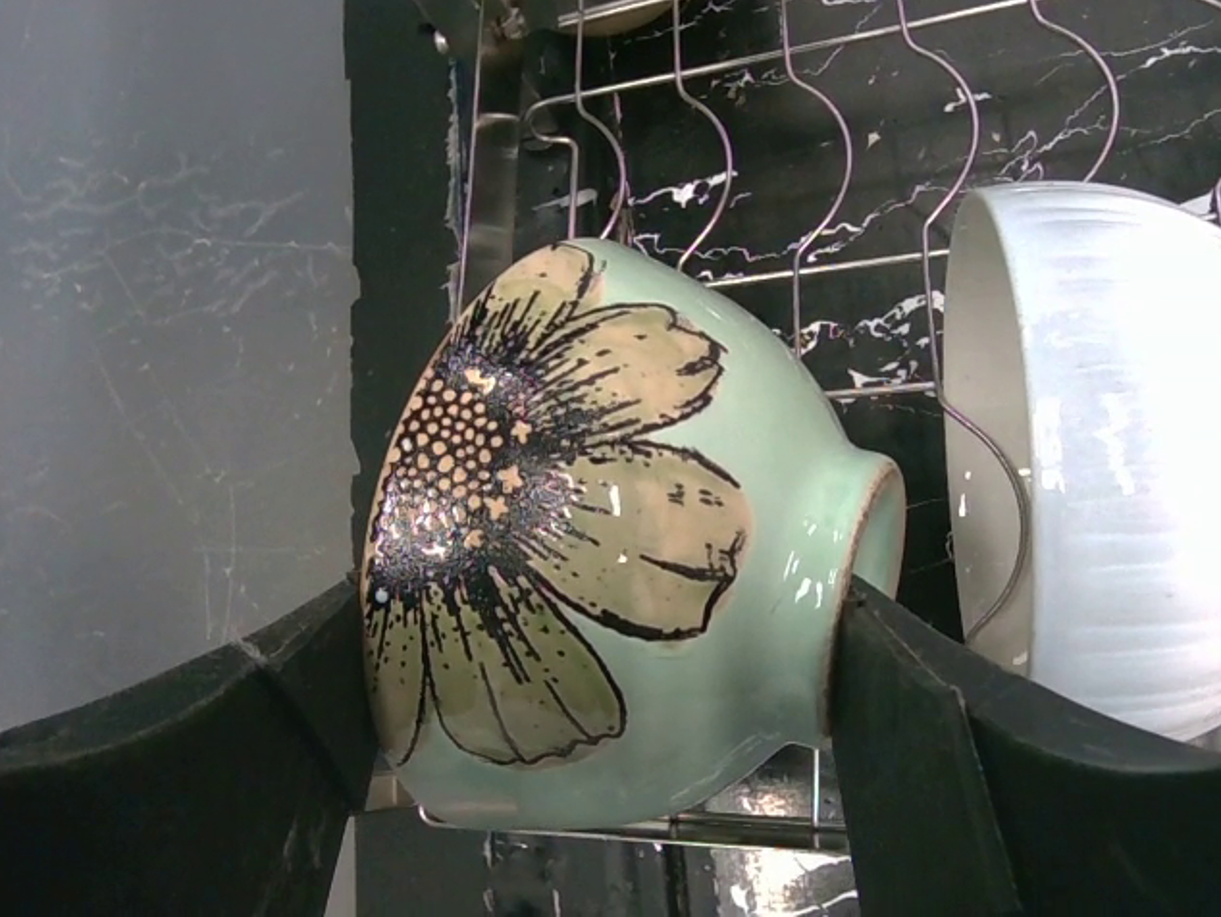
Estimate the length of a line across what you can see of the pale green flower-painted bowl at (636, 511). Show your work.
True size ≈ 9.2 cm
Edges: (491, 827), (740, 308)
Size in pixels = √((740 - 491)² + (827 - 308)²) = 576 px
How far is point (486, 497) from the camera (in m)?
0.119
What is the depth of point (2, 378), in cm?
44.1
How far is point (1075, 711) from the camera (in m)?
0.073
